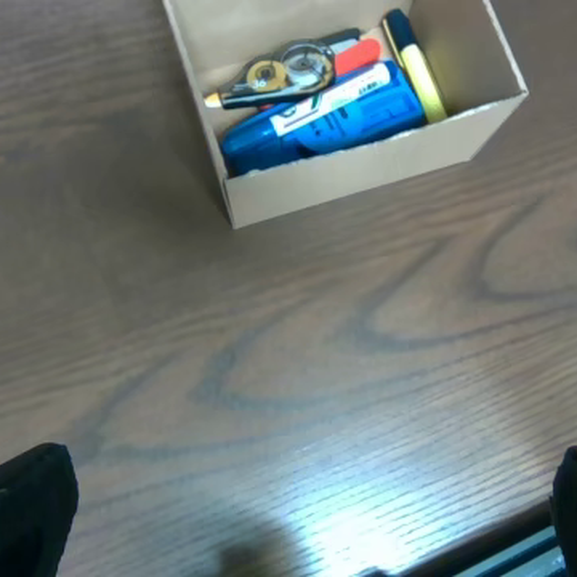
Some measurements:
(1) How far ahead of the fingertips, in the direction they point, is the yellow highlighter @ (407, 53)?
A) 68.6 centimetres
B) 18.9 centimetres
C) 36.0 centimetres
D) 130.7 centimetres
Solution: C
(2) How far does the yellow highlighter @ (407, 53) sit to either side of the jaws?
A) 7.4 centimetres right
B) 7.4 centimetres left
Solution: A
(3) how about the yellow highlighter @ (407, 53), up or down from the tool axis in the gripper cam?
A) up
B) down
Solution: A
